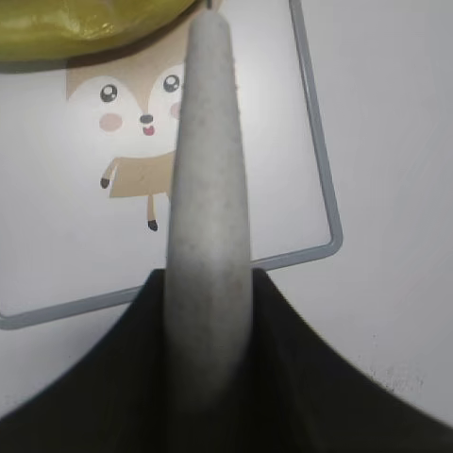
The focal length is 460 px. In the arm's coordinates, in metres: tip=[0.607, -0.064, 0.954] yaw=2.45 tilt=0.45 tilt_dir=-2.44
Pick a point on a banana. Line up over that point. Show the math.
Banana: at (52, 25)
Going straight down, the gripper lands at: (209, 306)
Gap right in the image ≈ -0.071 m
Gap up in the image ≈ 0.127 m
Image right, in the arm's axes = (cos(yaw), sin(yaw)) = (cos(2.45), sin(2.45)) = (-0.770, 0.638)
Image up, in the arm's axes = (-sin(yaw), cos(yaw)) = (-0.638, -0.770)
Move = gap right × image right + gap up × image up = -0.071 × (-0.770, 0.638) + 0.127 × (-0.638, -0.770) = (-0.026, -0.143) m
Goal = tip + move = (0.607, -0.064) + (-0.026, -0.143) = (0.581, -0.207) m
Length of the move = √((-0.026)² + (-0.143)²) = 0.145 m
Lined up before the move (within 0.02 m)? 0.145 ≥ 0.02, so no
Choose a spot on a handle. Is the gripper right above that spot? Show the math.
Handle: at (207, 170)
Going straight down, the gripper lands at: (209, 306)
Gap right in the image ≈ -0.004 m
Gap up in the image ≈ 0.033 m
Image right, in the arm's axes = (cos(yaw), sin(yaw)) = (cos(2.45), sin(2.45)) = (-0.770, 0.638)
Image up, in the arm's axes = (-sin(yaw), cos(yaw)) = (-0.638, -0.770)
Move = gap right × image right + gap up × image up = -0.004 × (-0.770, 0.638) + 0.033 × (-0.638, -0.770) = (-0.018, -0.028) m
Goal = tip + move = (0.607, -0.064) + (-0.018, -0.028) = (0.589, -0.092) m
Length of the move = √((-0.018)² + (-0.028)²) = 0.033 m
Lined up (within 0.02 m)? 0.033 ≥ 0.02, so no
